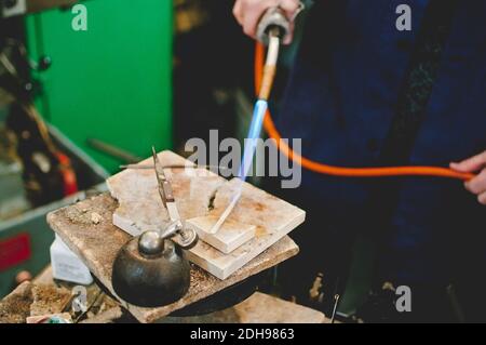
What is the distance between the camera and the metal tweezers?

79.9 centimeters

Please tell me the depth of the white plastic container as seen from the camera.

92.2 centimeters

